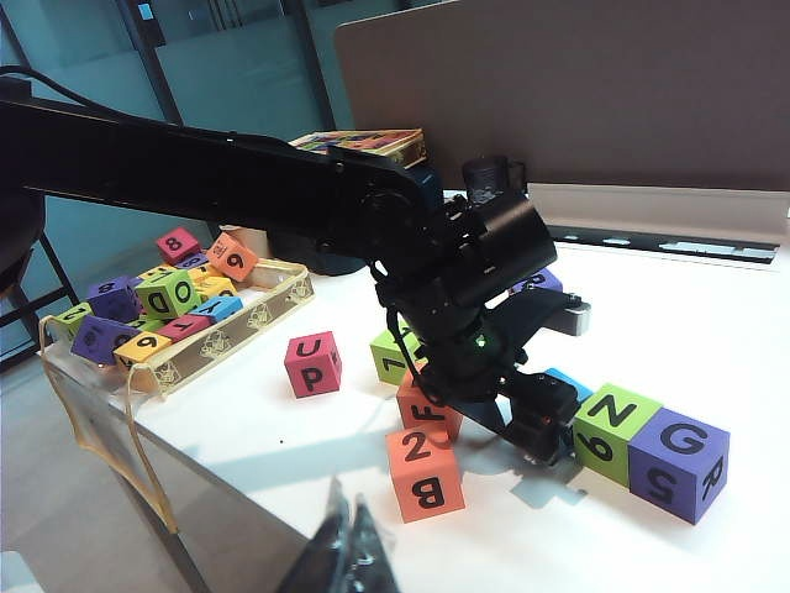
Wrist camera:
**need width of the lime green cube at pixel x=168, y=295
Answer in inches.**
2.9

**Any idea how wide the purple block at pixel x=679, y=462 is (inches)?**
2.8

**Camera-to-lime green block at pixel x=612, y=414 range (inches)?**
17.2

